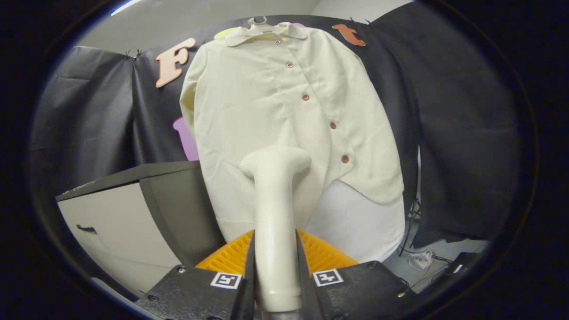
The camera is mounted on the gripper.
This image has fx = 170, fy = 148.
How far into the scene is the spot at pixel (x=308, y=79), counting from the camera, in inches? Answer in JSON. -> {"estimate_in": 12.3}
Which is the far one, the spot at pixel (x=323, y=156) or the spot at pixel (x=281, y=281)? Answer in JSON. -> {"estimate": "spot at pixel (x=323, y=156)"}
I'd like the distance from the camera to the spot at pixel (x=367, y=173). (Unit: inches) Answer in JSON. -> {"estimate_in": 12.1}
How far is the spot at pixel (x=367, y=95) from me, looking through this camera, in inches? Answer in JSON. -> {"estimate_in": 12.7}
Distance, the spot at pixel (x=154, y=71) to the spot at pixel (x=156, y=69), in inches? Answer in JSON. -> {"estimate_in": 0.7}
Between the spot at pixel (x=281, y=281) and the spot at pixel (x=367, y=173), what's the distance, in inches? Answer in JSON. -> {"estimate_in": 11.4}
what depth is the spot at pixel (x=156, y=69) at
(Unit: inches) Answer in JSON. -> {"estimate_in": 21.8}
